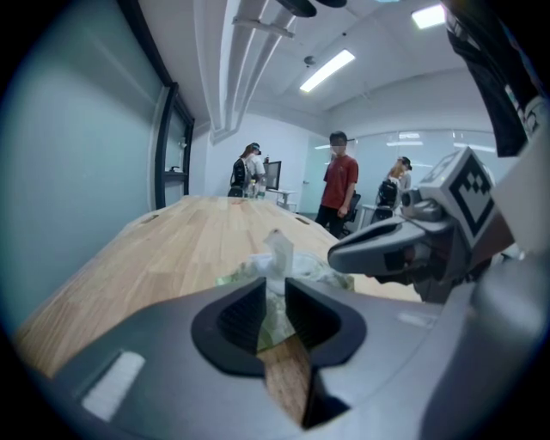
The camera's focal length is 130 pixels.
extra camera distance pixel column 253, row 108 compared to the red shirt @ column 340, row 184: 128 cm.
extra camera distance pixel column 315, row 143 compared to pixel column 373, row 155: 102 cm.
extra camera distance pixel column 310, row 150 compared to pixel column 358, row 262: 331 cm.
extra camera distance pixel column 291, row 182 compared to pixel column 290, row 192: 114 cm.
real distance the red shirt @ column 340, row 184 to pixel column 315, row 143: 280 cm.
